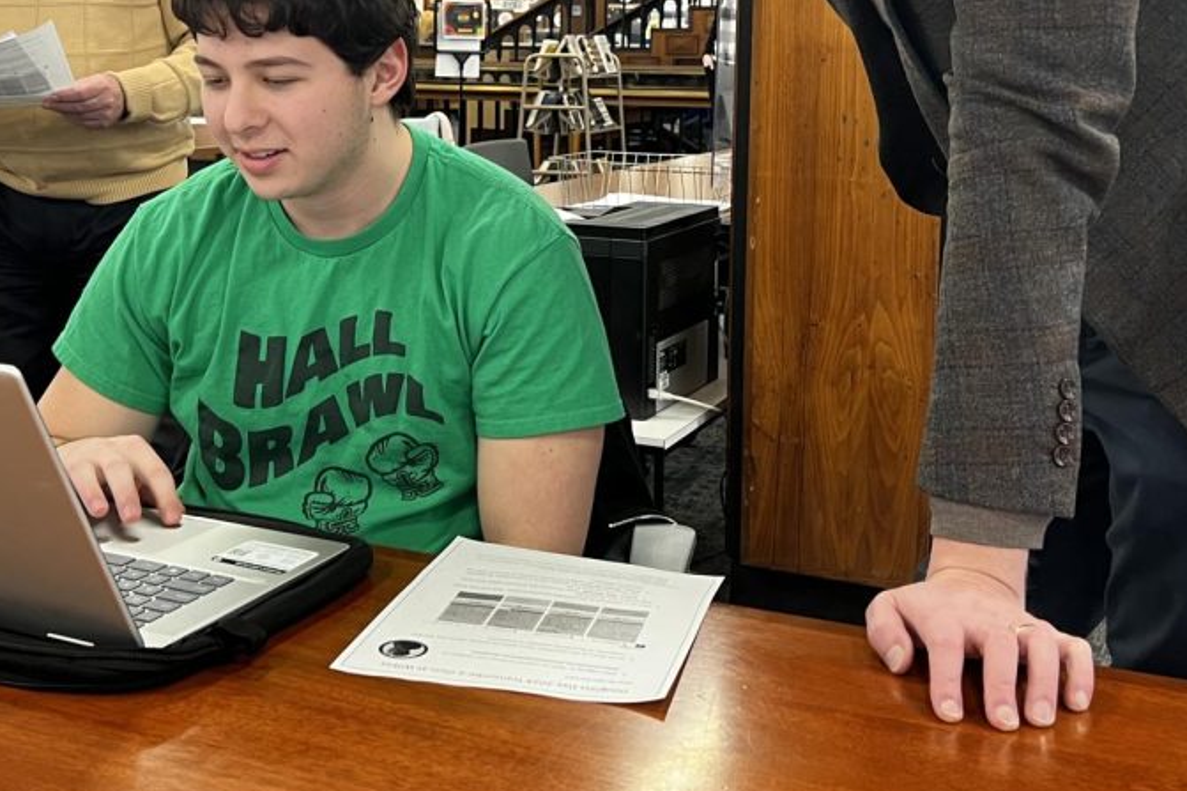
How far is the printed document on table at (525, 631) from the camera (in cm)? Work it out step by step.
Edges: (330, 665), (719, 578)
Actual size: about 25.6 cm
Size in the image = sqrt((719 - 330)^2 + (665 - 578)^2) = 399 px
Focal length: about 1540 px
Distance = focal length * actual size / size in the image = 1540 * 25.6 / 399 = 98.8 cm
